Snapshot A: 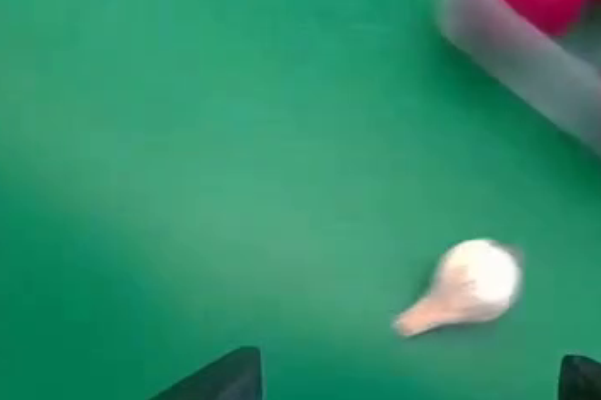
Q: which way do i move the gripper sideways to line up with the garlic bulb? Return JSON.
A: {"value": "right"}
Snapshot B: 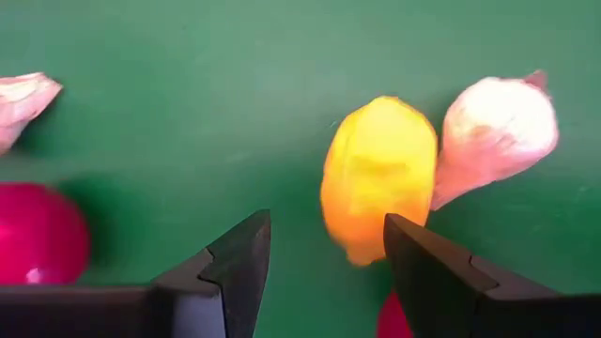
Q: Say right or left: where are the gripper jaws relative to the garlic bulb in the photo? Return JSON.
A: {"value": "left"}
